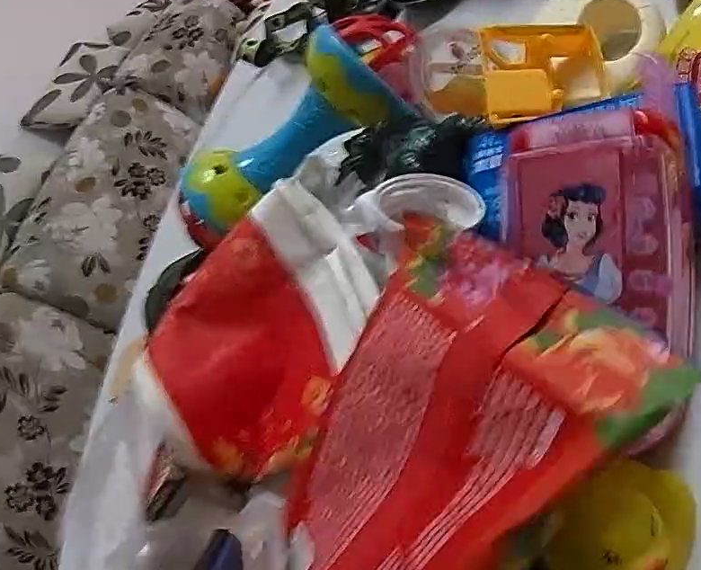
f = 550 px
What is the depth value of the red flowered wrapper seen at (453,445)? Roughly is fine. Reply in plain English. Roughly 10 cm.
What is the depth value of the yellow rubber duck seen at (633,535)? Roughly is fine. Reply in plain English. Roughly 9 cm.
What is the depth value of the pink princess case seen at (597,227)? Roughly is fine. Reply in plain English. Roughly 11 cm.
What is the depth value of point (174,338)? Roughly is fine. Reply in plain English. Roughly 16 cm.
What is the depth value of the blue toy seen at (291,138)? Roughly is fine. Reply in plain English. Roughly 25 cm.
